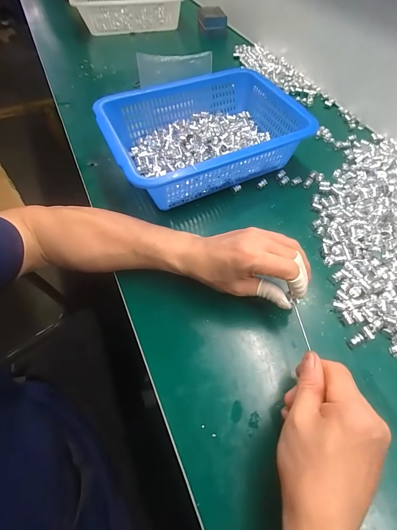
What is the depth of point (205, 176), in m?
0.418
